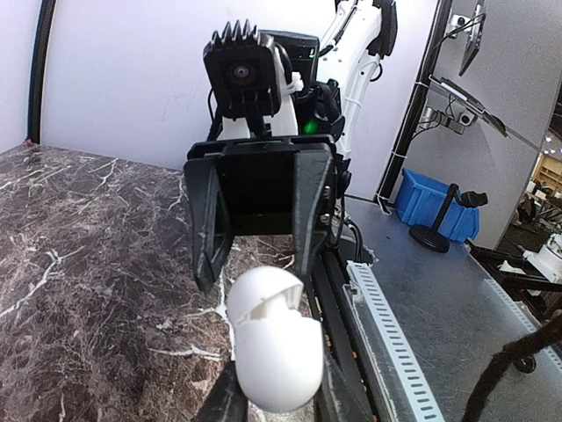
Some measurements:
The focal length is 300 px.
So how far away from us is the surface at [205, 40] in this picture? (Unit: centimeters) 61.7
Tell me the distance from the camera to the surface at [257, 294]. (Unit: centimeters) 8.1
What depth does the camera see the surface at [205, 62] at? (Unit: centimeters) 13.4
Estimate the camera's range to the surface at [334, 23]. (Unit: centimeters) 35.1
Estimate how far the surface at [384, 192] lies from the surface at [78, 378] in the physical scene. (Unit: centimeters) 80.4
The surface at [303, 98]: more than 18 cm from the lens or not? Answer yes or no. Yes
